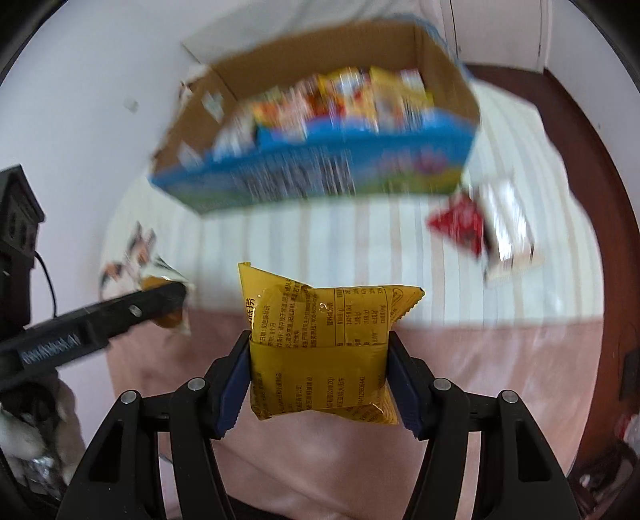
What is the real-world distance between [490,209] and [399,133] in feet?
0.466

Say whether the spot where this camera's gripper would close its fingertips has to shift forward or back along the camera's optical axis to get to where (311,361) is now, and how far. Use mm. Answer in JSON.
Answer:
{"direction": "back", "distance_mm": 32}

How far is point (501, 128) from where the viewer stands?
23.7 cm

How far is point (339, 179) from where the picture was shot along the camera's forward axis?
0.257 metres

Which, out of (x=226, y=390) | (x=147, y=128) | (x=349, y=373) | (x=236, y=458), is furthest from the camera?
(x=147, y=128)

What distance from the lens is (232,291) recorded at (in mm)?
319

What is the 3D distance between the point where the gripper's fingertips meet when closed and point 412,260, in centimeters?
16.3

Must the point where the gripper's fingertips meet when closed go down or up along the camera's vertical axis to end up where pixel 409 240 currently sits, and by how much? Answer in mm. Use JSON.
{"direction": "up", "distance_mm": 68}

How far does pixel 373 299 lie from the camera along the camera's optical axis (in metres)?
0.105

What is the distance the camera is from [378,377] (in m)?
0.097

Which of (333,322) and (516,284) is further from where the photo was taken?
(516,284)

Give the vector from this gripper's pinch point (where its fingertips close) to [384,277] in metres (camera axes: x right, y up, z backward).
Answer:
(0.070, 0.029, -0.128)

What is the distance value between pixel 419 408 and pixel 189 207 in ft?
1.247

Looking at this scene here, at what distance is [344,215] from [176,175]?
211mm

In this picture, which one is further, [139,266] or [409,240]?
[139,266]

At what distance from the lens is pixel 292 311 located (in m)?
0.103

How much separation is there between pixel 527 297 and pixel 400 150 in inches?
8.12

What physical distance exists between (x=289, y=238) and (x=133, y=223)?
1.328ft

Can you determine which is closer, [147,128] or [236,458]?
[236,458]

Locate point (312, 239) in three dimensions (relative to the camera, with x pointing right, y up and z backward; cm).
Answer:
(-0.7, 3.6, -28.7)

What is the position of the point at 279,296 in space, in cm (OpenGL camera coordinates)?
(-1.7, -1.1, -10.6)

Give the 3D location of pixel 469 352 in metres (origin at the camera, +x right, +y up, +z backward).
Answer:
(0.156, -0.085, -0.211)

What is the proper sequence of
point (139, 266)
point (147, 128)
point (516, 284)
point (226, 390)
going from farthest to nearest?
1. point (147, 128)
2. point (139, 266)
3. point (516, 284)
4. point (226, 390)

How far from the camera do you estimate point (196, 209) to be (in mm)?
336

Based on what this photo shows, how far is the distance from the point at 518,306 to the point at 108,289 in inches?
28.95

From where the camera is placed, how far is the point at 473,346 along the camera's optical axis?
21.0 centimetres

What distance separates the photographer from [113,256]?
1.454 feet
